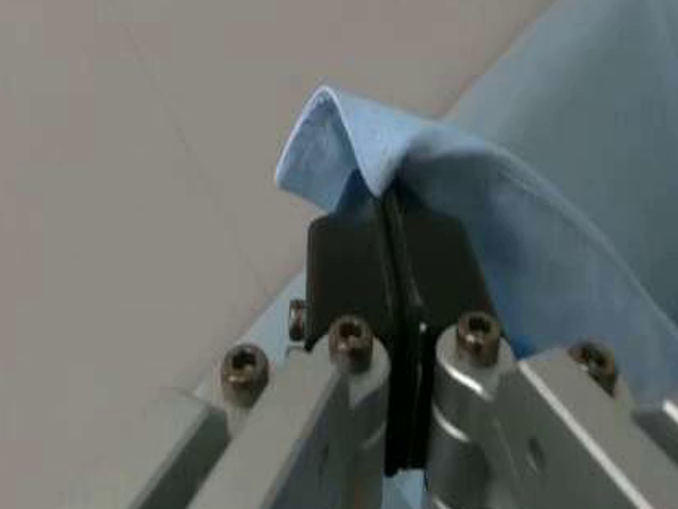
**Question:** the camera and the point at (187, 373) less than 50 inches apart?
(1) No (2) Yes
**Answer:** (2)

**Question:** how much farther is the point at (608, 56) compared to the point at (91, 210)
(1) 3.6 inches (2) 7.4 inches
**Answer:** (2)

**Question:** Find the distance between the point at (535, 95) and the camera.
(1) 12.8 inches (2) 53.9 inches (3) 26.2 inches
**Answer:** (3)

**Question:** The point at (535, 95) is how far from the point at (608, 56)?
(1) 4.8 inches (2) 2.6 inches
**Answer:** (1)

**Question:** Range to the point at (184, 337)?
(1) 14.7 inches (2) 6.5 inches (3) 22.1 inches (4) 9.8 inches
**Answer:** (3)

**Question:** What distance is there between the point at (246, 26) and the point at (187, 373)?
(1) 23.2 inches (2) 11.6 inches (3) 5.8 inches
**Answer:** (2)

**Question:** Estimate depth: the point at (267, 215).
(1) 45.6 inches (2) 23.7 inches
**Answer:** (2)

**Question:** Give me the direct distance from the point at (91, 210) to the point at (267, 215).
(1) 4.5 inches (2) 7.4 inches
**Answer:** (2)

